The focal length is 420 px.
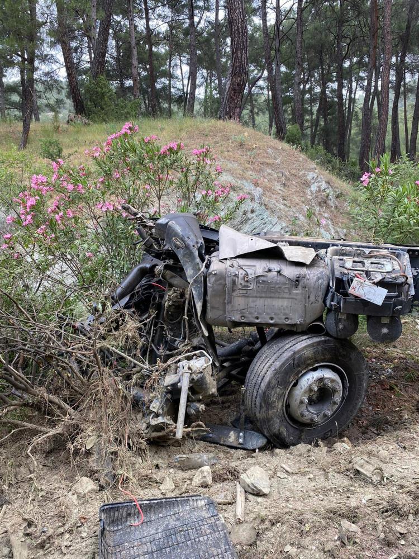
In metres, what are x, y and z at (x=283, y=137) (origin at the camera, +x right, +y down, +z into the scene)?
(2.86, -5.46, 16.22)

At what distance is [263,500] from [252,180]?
822 cm

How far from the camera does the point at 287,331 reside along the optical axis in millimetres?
3340

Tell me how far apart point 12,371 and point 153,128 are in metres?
10.3

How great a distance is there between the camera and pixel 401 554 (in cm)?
208

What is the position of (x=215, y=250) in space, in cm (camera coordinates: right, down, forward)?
(6, -26, 375)

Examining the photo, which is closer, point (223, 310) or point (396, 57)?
point (223, 310)

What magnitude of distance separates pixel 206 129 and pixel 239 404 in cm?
931

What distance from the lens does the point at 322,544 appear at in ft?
7.08

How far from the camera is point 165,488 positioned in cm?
271

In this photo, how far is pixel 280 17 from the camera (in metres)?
20.8

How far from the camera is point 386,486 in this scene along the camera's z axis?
257 centimetres

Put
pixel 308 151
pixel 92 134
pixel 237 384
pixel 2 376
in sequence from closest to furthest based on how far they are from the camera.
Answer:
pixel 2 376 → pixel 237 384 → pixel 92 134 → pixel 308 151

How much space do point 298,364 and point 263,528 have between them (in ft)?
3.77

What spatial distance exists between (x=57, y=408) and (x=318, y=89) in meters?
31.3

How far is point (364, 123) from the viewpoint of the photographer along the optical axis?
1945 cm

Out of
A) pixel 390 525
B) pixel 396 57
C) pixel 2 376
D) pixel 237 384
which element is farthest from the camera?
pixel 396 57

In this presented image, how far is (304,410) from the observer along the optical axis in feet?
10.5

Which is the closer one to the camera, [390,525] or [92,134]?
[390,525]

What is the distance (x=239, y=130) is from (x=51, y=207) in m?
7.98

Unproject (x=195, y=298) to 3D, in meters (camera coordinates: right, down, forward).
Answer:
(-0.11, 0.14, 3.22)

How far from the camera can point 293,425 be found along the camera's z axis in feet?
10.8

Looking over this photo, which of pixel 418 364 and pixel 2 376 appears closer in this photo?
pixel 2 376
